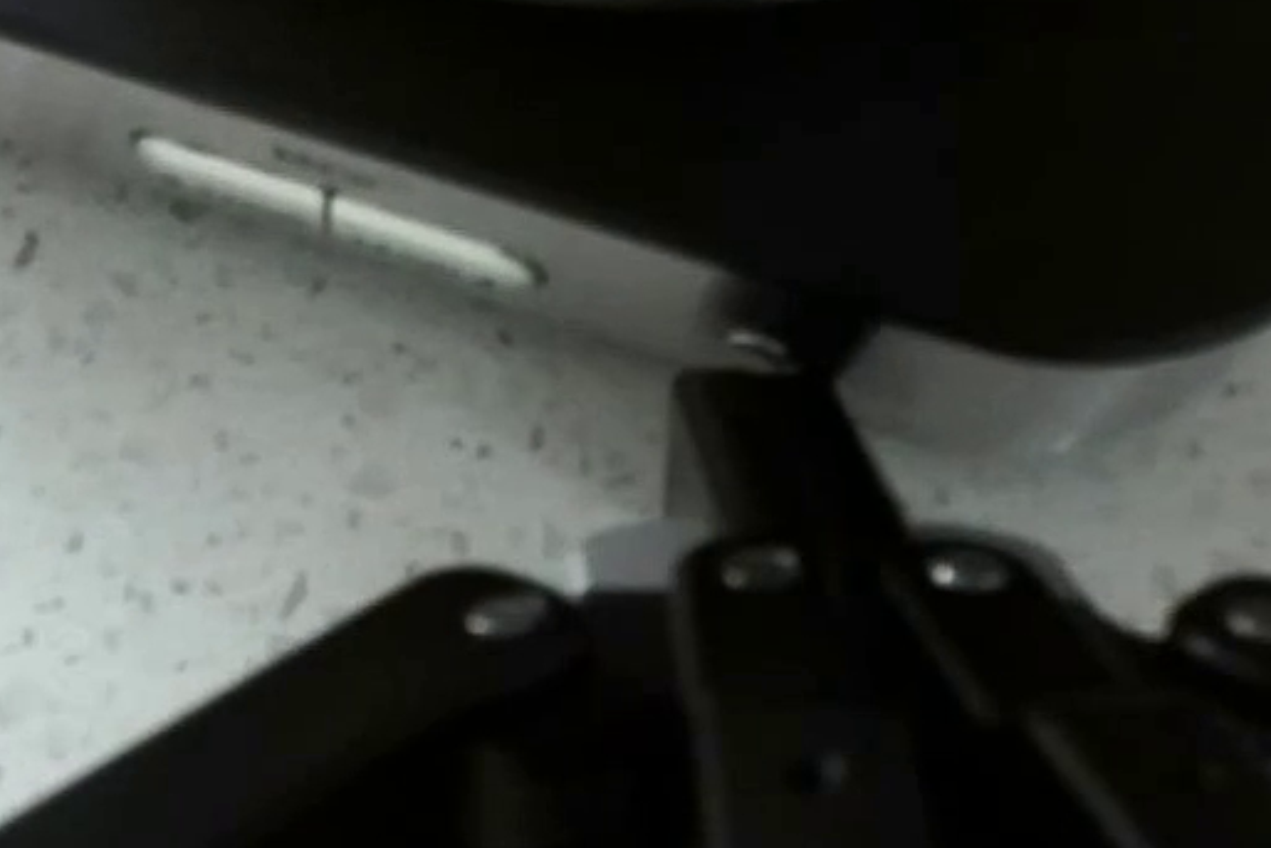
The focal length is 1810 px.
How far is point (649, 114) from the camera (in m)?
0.153
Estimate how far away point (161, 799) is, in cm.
10.1
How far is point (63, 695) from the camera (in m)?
0.178
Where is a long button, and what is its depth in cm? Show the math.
Position in the image: (377, 228)
Edges: (327, 211), (541, 282)
Size in pixels = sqrt((541 - 327)**2 + (282 - 211)**2) = 225 px
Physical size ~ 2.1 cm
Distance from the camera = focal length * physical size / size in pixels = 1810 * 2.1 / 225 = 16.9 cm
